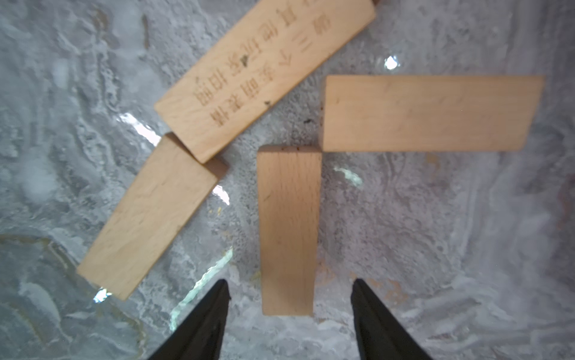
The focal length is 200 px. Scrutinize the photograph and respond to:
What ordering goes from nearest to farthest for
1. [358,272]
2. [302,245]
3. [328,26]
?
[328,26]
[302,245]
[358,272]

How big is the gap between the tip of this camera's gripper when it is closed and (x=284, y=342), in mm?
53

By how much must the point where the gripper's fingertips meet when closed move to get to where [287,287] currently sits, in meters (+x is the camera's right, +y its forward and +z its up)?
(-0.001, -0.001, 0.002)

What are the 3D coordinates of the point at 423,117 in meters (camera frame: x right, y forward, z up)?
(0.049, 0.072, 0.019)

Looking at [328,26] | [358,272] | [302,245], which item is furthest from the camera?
[358,272]

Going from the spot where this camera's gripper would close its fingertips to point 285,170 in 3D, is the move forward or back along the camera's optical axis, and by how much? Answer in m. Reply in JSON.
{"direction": "back", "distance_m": 0.018}

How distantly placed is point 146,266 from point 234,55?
89 mm

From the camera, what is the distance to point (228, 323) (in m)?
0.12

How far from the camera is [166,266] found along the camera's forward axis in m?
0.11

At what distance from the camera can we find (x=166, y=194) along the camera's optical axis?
79mm

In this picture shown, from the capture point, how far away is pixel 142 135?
8.6 centimetres

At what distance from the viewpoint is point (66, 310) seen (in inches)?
4.47

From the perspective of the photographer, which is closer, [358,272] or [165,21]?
[165,21]

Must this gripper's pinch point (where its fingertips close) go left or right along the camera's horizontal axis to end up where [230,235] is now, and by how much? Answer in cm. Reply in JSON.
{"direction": "left", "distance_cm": 2.9}

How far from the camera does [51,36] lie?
7.5 centimetres

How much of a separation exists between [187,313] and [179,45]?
127 mm

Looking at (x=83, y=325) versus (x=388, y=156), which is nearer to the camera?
(x=388, y=156)

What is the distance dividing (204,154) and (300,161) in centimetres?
3.5

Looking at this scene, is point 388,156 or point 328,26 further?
point 388,156

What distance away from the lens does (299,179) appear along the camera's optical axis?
78 millimetres

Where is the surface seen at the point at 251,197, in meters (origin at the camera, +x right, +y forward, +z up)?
(-0.017, 0.095, -0.009)

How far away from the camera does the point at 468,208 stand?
98mm

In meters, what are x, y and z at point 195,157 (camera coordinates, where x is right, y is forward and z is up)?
(-0.035, 0.076, 0.007)

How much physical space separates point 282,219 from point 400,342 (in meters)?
0.05

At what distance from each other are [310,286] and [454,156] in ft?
0.28

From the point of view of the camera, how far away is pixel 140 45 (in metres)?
0.08

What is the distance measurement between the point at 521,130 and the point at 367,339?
0.308 feet
